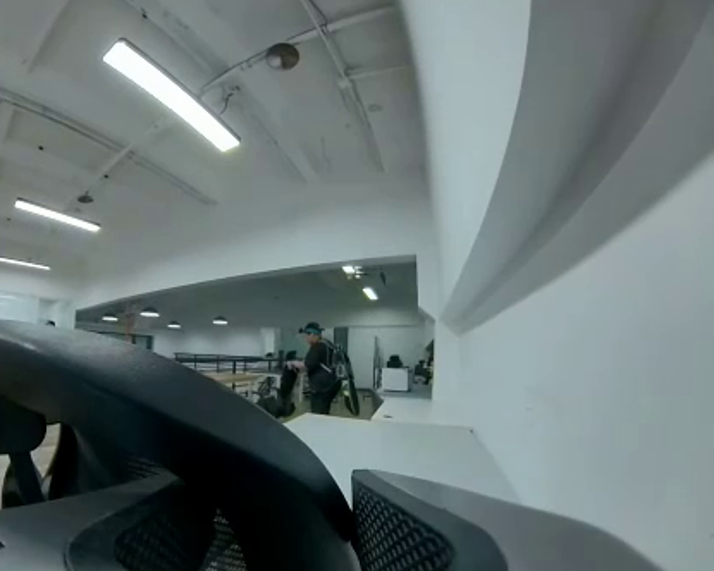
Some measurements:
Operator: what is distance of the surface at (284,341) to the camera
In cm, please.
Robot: 511 cm
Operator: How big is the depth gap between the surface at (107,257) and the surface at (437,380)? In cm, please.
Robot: 201 cm
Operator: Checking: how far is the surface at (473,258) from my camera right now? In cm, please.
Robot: 95 cm
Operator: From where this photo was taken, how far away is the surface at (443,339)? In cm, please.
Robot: 229 cm
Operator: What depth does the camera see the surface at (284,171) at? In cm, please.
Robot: 313 cm
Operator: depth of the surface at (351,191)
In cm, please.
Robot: 300 cm
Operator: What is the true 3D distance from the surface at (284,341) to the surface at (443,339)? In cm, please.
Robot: 365 cm
